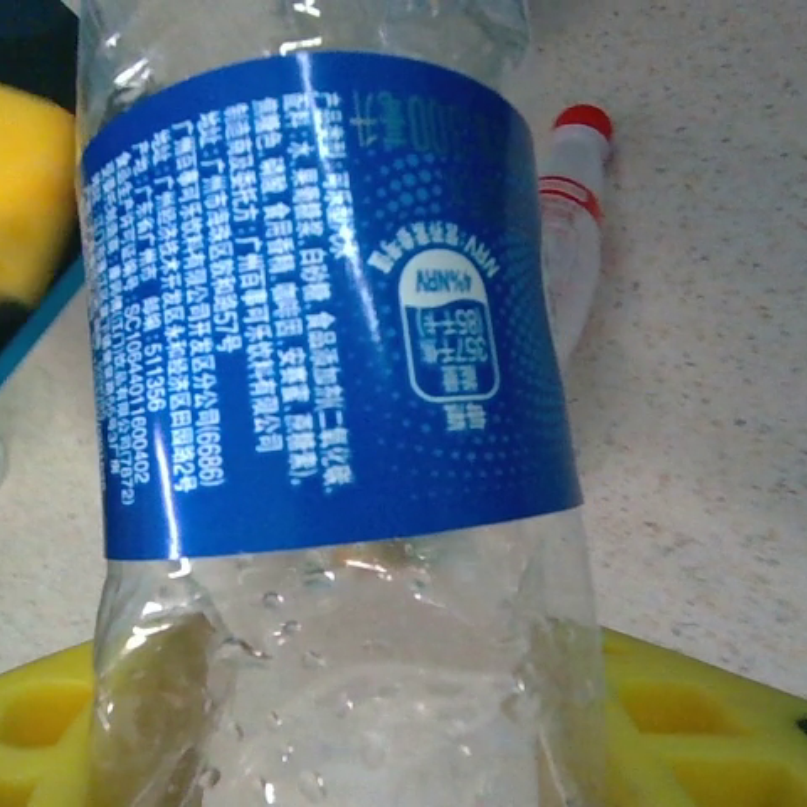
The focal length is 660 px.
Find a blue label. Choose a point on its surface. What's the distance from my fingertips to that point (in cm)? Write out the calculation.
Where the fingertips would meet: pixel (361, 654), depth: about 9.3 cm
Blue label: pixel (328, 370), depth: about 5.5 cm
Ahead = object depth - fingertip depth = 5.5 - 9.3 = -3.8 cm
Right of the fingertips: about -0.3 cm
Down from the fingertips: about -3.8 cm
Straight-line distance = sqrt(ahead^2 + right^2 + down^2) = sqrt((-3.8)^2 + (-0.3)^2 + (-3.8)^2) = 5.4 cm
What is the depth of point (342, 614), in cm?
5.7
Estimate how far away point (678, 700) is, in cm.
7.1
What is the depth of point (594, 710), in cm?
6.6
